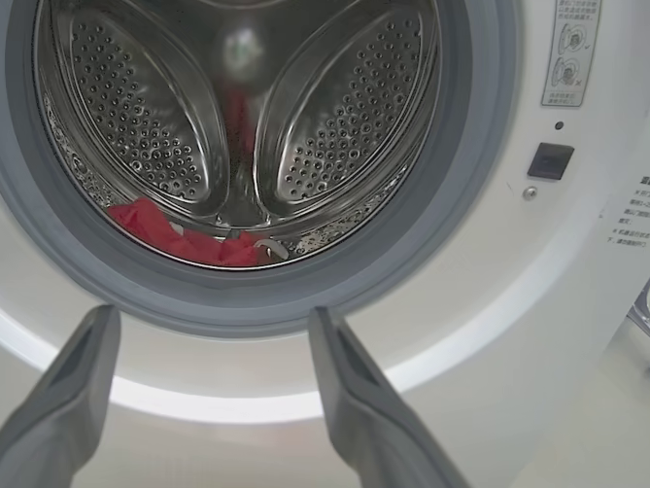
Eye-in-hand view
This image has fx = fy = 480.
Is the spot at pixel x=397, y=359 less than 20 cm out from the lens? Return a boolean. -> false
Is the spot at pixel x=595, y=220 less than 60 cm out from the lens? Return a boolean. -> true
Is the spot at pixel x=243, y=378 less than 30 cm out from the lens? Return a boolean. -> false
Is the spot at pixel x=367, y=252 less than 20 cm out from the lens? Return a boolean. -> false
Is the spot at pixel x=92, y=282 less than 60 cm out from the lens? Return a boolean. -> true
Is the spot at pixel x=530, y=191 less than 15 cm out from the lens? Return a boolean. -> false
